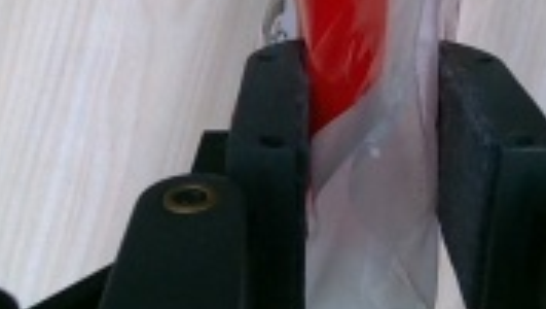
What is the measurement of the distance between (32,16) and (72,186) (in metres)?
0.099

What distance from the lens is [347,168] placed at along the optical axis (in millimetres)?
100

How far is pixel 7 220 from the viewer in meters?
0.372

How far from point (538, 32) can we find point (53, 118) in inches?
10.63

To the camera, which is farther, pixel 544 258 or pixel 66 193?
pixel 66 193

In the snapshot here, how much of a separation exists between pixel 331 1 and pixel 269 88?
2.1 cm

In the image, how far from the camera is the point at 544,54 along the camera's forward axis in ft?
1.160

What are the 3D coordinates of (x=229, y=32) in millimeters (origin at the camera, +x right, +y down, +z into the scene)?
(-23, -68, 372)

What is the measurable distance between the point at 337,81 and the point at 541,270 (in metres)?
0.041

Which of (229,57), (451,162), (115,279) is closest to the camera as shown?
(115,279)

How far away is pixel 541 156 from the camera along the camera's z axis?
8.0cm

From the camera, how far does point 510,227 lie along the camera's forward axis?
84mm

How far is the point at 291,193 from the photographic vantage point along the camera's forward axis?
0.085m

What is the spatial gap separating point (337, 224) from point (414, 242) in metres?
0.012

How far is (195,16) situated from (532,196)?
1.026ft

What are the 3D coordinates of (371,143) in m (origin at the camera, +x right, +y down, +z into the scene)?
(0.015, -0.002, 0.099)

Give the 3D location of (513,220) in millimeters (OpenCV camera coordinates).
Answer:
(31, 8, 84)

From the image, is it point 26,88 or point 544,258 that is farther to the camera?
point 26,88

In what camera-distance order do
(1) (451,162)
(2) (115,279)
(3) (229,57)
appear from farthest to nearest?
(3) (229,57) > (1) (451,162) > (2) (115,279)

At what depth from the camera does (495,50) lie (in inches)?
14.03

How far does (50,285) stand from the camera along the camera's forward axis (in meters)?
0.366

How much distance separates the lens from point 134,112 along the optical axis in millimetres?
372

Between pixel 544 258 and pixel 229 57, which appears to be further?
pixel 229 57
